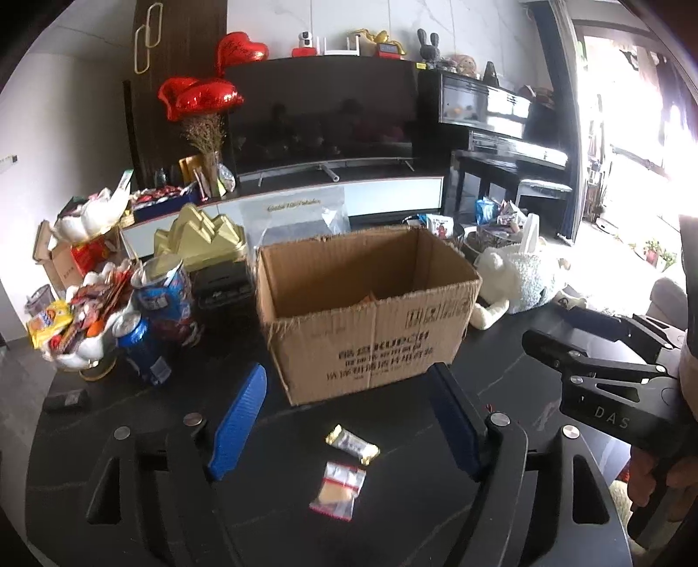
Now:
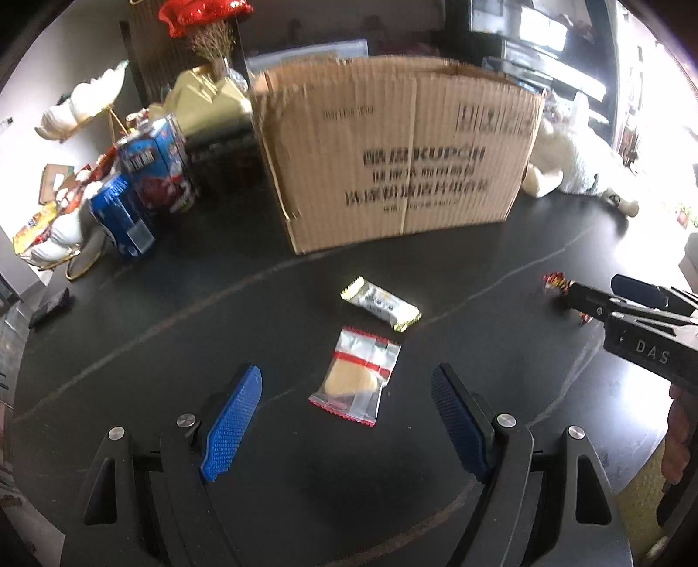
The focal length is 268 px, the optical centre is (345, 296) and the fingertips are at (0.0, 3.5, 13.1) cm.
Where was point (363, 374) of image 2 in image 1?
[342, 490]
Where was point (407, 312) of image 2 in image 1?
[370, 451]
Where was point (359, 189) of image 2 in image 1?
[336, 371]
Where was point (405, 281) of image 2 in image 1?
[369, 427]
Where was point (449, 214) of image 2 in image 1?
[403, 372]
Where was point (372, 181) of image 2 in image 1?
[345, 366]
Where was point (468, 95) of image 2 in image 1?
[415, 304]
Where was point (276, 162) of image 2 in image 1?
[280, 361]
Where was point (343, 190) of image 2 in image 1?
[325, 373]
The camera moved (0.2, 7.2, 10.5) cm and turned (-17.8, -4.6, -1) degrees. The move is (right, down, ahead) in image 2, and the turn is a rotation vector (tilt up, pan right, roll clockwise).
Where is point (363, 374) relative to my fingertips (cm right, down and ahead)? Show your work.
Same point in image 1: (342, 490)
Lens distortion: too large to triangulate
Depth by eye ≈ 16.5 cm
Right of the camera ≈ 1.1 cm
Down from the camera ≈ 5.0 cm
From the fingertips = (right, down, depth) - fingertips = (1.1, 5.0, 16.5) - (0.0, 3.5, 13.1) = (1.1, 1.5, 3.4) cm
Between the fingers? no
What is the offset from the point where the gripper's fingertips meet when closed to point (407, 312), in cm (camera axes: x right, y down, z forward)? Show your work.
Same point in image 1: (370, 451)
Lens distortion: too large to triangulate
Depth by eye ≈ 19.1 cm
Right of the camera = (x - centre x) * depth / focal length = (407 - 345) * 19.1 / 268 = 4.4 cm
Down from the camera = (y - centre y) * depth / focal length = (312 - 296) * 19.1 / 268 = 1.1 cm
From the fingertips = (right, down, depth) - fingertips = (4.4, 1.1, 19.1) - (0.0, 3.5, 13.1) = (4.4, -2.4, 6.0) cm
Between the fingers? no
